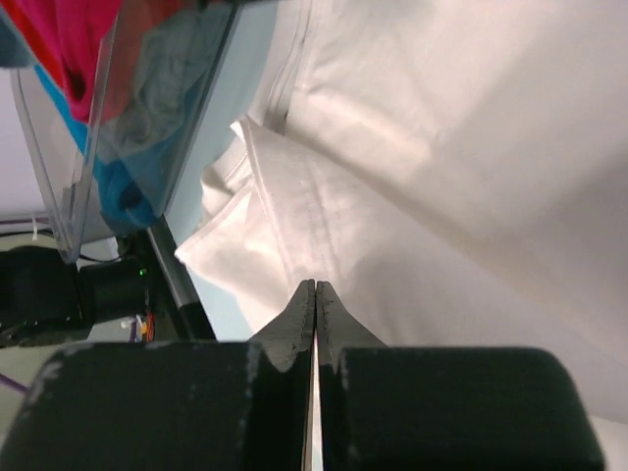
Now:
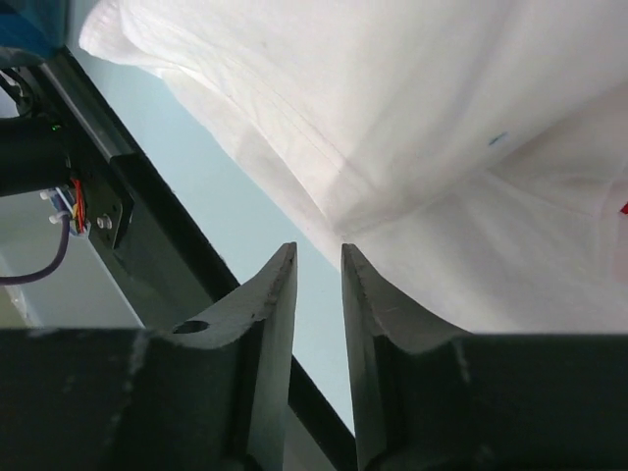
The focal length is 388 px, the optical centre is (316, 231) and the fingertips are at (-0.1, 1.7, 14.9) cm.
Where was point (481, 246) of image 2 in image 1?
out of view
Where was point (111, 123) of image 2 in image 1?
[184, 272]
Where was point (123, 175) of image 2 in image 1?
[187, 322]
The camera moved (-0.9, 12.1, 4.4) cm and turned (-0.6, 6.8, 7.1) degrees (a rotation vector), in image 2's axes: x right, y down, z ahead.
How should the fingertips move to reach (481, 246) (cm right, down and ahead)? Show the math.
In image 1: out of view, so can't triangulate
Depth by eye ≈ 14.6 cm
Right of the camera = (x - centre x) * depth / focal length = (481 - 316) * 14.6 / 388 = 6.2 cm
Down from the camera = (y - centre y) * depth / focal length = (246 - 231) * 14.6 / 388 = 0.6 cm
From the fingertips = (right, down, depth) - fingertips = (6.2, 0.6, 14.6) - (-0.1, 1.7, 14.9) = (6.3, -1.1, -0.3) cm
Between the fingers? no
